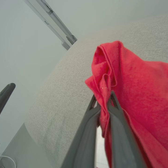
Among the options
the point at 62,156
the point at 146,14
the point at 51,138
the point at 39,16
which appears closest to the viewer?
the point at 62,156

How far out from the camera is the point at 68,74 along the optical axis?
410 millimetres

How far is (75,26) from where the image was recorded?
1.021m

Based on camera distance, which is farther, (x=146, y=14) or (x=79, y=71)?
(x=146, y=14)

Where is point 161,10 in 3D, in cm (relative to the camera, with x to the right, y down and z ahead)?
(38.9, -37.6, 52.7)

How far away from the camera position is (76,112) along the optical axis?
283mm

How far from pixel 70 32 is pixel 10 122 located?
990 millimetres

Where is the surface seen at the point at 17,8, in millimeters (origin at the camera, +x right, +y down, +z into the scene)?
(-493, -561, 897)

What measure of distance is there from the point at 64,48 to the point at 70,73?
84.4 centimetres

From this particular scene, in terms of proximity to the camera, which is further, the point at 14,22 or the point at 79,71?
the point at 14,22

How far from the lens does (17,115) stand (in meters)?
1.107

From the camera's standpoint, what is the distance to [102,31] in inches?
18.23

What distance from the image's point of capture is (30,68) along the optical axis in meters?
1.105

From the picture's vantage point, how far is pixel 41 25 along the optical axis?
1014 millimetres

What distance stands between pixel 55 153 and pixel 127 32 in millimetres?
384

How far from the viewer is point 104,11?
73.1 cm

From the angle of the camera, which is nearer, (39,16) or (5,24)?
(5,24)

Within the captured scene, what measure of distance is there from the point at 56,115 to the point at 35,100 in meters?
0.184

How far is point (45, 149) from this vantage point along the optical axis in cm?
30.4

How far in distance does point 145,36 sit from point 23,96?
110.8 centimetres

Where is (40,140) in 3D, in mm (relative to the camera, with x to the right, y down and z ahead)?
(-119, 155, 334)

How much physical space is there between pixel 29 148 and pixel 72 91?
1.068 meters

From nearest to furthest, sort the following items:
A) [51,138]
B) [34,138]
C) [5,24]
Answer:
1. [51,138]
2. [34,138]
3. [5,24]
